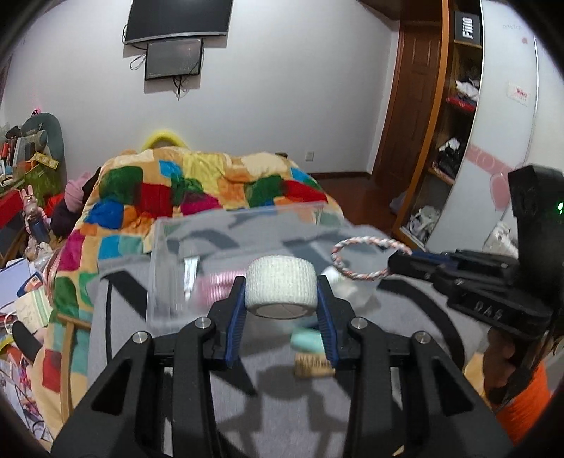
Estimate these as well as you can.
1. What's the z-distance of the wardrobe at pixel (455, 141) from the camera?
103.7 cm
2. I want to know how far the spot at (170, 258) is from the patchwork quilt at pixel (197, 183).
55.5 cm
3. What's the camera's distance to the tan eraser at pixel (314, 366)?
17.8 cm
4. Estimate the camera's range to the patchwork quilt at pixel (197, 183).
76.2 cm
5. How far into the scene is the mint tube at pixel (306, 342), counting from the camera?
20.2 cm
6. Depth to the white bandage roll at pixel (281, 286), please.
10.1 cm
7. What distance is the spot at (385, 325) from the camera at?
23.6 cm
